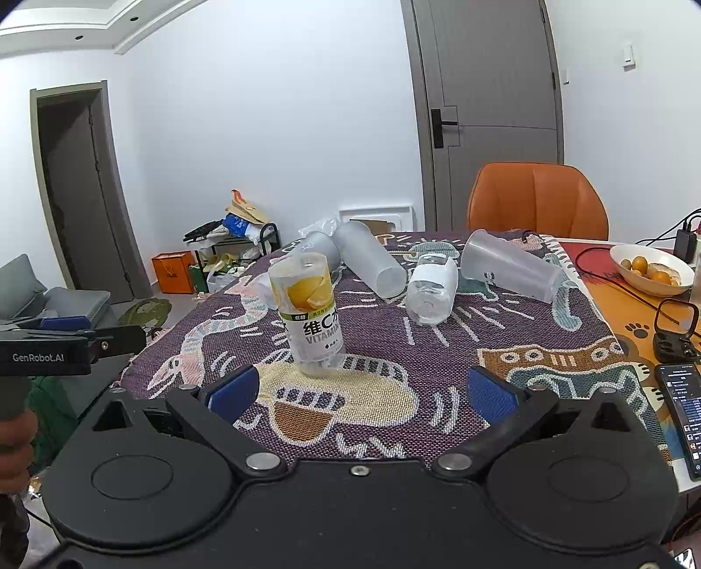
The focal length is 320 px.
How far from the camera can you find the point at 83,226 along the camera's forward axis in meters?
2.20

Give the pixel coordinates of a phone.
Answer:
(681, 407)

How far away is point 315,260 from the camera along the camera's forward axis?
1.054ft

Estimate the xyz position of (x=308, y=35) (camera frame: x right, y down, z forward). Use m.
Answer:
(-0.304, -1.510, 1.509)

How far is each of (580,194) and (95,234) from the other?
337.6 centimetres

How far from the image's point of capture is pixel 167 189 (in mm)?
2145

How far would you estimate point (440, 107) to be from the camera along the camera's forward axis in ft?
5.14

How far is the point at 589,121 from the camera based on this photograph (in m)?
1.09

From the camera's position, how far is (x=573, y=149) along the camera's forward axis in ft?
4.43

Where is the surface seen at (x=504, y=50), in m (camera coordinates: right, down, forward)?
(0.807, -1.310, 1.322)

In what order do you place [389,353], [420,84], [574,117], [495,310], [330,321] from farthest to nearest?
[420,84] → [574,117] → [495,310] → [389,353] → [330,321]

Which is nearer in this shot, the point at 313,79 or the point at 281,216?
the point at 313,79

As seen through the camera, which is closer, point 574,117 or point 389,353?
point 389,353

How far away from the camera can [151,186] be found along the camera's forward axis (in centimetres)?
215.1

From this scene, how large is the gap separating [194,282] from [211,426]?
2505 millimetres

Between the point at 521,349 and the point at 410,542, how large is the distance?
1.125ft

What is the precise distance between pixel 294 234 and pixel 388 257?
5.643 ft

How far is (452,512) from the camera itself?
0.04 m
